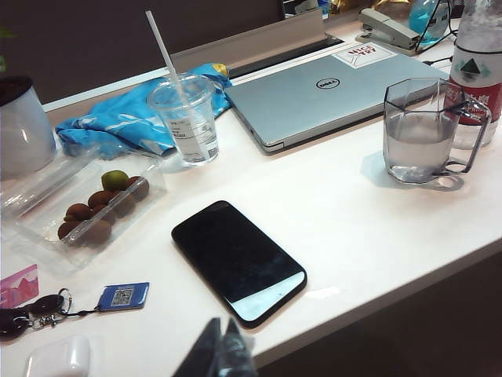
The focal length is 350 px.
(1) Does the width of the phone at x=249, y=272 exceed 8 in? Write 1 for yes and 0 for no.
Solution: 0
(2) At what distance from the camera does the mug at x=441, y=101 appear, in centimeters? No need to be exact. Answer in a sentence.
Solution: The mug at x=441, y=101 appears at a camera distance of 41 cm.
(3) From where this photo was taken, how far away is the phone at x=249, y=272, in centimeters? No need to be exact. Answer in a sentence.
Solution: The distance from the camera to the phone at x=249, y=272 is 36 cm.
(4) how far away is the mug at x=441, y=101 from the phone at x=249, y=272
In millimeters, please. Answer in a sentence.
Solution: In the real scene, the phone at x=249, y=272 and the mug at x=441, y=101 are separated by 290 mm, point to point.
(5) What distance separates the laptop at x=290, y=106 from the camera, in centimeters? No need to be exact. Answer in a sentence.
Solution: The distance from the camera to the laptop at x=290, y=106 is 58 cm.
